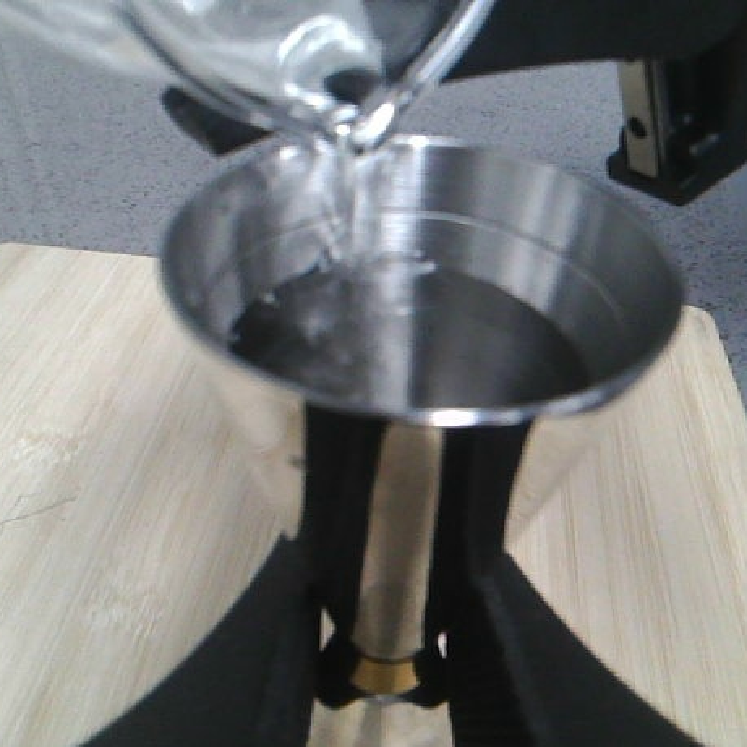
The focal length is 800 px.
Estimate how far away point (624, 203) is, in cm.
8.1
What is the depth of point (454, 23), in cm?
9.4
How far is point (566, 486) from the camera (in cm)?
22.9
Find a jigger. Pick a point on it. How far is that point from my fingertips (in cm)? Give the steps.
Where the fingertips would meet: pixel (388, 583), depth ≈ 11.6 cm
Jigger: pixel (507, 298), depth ≈ 9.1 cm
Ahead = object depth − fingertip depth = 9.1 − 11.6 = -2.5 cm
Right of the fingertips ≈ 1.4 cm
Down from the fingertips ≈ -4.0 cm
Straight-line distance = √(ahead² + right² + down²) = √((-2.5)² + 1.4² + (-4.0)²) = 4.9 cm
